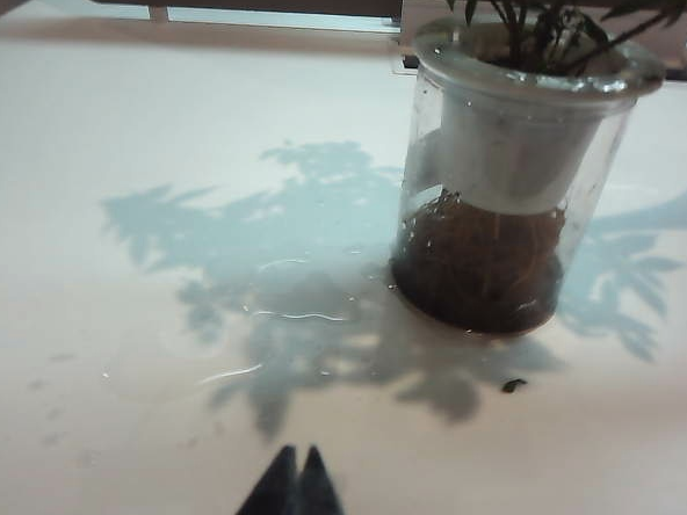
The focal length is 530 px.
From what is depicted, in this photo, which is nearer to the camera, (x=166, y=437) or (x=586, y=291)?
(x=166, y=437)

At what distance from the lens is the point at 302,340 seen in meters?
0.28

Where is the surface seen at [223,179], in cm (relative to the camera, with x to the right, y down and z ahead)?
(-9.3, -6.1, 40.9)

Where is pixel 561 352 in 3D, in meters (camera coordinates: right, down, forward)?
(0.117, 0.051, 0.283)

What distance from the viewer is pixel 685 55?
721mm

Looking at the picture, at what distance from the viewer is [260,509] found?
8.0 cm

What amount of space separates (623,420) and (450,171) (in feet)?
0.47

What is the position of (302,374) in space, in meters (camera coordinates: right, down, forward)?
(-0.021, 0.058, 0.264)

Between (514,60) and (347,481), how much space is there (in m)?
0.21

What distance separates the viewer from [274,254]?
33.8 centimetres

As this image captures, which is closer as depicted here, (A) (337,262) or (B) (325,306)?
(B) (325,306)

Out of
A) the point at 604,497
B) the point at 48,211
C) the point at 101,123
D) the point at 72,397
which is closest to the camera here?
the point at 604,497

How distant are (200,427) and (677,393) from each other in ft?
0.77

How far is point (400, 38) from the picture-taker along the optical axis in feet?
2.29

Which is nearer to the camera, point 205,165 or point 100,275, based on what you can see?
point 100,275

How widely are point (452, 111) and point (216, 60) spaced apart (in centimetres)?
46.3

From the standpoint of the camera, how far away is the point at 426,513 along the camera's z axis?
213mm

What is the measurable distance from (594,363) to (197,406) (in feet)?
0.67

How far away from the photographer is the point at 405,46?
0.70 meters

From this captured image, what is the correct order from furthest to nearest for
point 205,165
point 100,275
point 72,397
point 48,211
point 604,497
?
point 205,165 → point 48,211 → point 100,275 → point 72,397 → point 604,497

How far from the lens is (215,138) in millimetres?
461

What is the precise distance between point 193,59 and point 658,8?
0.51 m

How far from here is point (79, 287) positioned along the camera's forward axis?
30.6 centimetres
